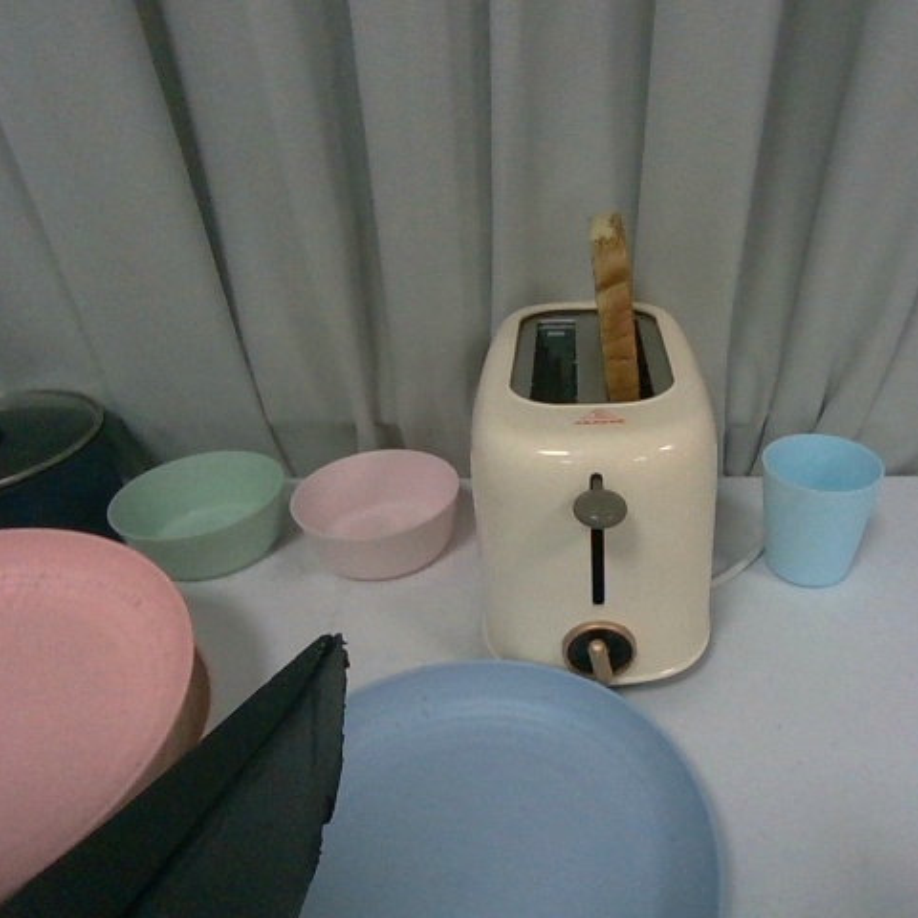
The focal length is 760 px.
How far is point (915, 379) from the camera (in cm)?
56.5
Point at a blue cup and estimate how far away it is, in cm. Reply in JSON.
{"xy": [819, 505], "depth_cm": 47.0}
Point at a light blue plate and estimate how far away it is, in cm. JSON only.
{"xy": [507, 794], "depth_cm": 37.0}
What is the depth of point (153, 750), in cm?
36.4
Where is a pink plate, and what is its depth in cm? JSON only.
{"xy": [48, 689], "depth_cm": 43.2}
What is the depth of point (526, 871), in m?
0.336
